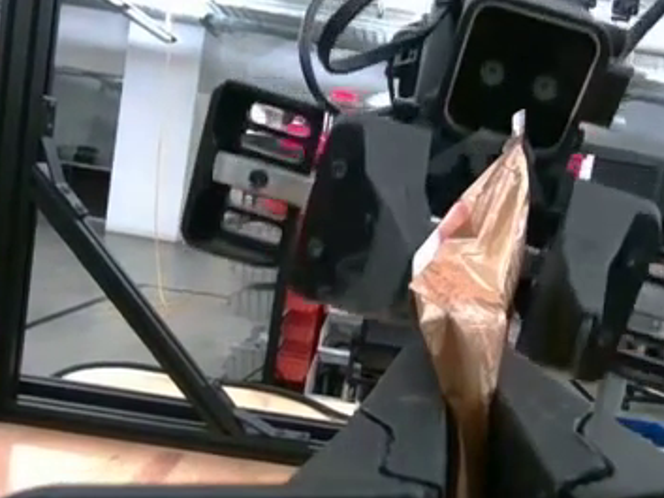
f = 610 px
I'm trying to figure out if point column 162, row 47 or point column 491, row 140 is closer to the camera. Which?

point column 491, row 140

the depth at point column 110, row 10? Round it.

around 166 in

Is point column 138, row 46 at a shallower depth than point column 431, row 425?

no

Compute the depth of point column 467, row 256 in camera coordinates. Round it.

around 4 in

Please determine how far apart point column 621, row 457 and point column 491, row 140 are. Round it.

around 6 in

What's the depth of point column 621, row 457 in this frame? Round it.

around 2 in

Could you work out the distance between point column 138, row 46 and point column 162, row 47? Round it.

around 6 in

